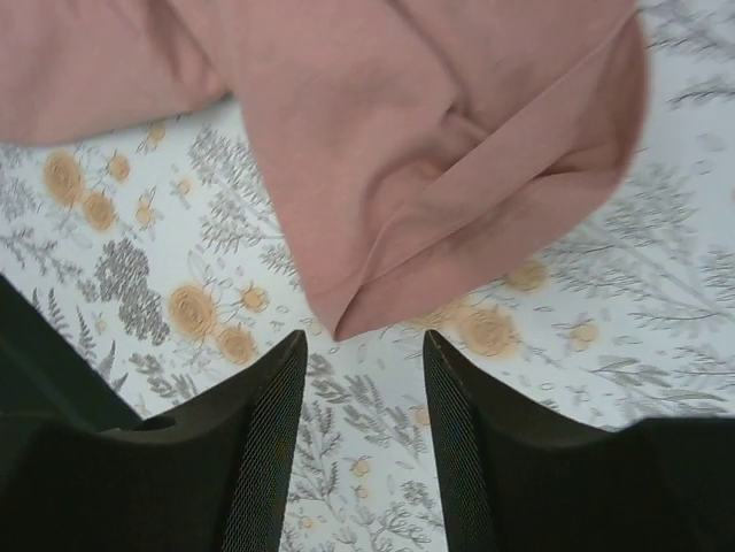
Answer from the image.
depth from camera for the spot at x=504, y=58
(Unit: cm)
about 22.9 cm
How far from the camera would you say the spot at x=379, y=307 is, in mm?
about 274 mm
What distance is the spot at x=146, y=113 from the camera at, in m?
about 0.285 m
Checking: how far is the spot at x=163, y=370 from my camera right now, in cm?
about 34.3 cm
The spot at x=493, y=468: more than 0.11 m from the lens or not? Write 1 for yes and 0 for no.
0
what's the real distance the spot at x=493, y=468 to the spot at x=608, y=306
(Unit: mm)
about 204 mm
